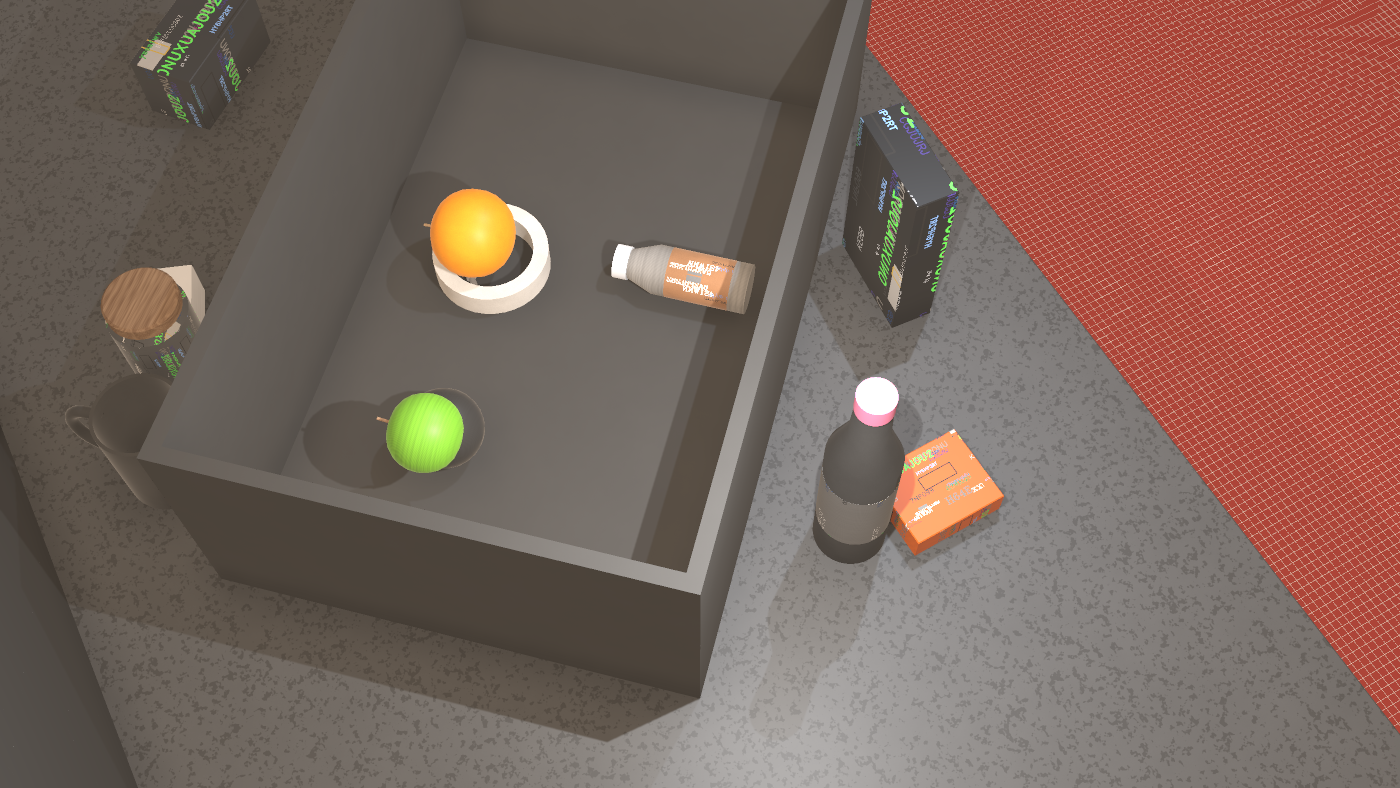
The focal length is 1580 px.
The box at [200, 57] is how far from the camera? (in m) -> 1.45
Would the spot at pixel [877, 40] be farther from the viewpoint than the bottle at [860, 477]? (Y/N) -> Y.
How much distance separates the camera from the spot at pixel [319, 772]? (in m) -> 1.20
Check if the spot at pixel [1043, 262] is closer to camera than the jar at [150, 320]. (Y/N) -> N.
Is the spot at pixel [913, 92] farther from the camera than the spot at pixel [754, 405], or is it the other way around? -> spot at pixel [913, 92]
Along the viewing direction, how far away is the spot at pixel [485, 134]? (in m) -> 1.49
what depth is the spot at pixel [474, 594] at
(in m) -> 1.15
